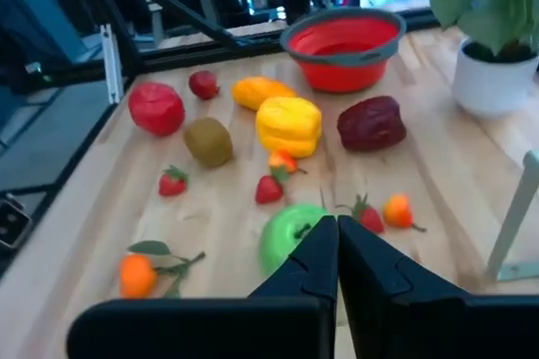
which direction should the robot hand go, and how much, to face the small orange fruit @ (139,275) straight on
(in m) -> 0.169 m to the left and 0.132 m down in the gripper frame.
What is the projected distance from the fingertips to the small orange fruit @ (139,275) along the approach direction, in m? -> Still 0.150 m.
Checking: how far is the green apple @ (285,229) from my camera right now, in m? -> Somewhere near 0.275 m.
What is the depth gap between the gripper fingertips and the maroon fruit @ (371,130), along the approach direction only, in m? -> Roughly 0.287 m.
Is the tool tip left of the yellow pepper @ (287,116)? Return a boolean. -> false
Give the lateral move that would center the gripper on the maroon fruit @ (371,130). (in m) -> Looks like 0.060 m to the right.
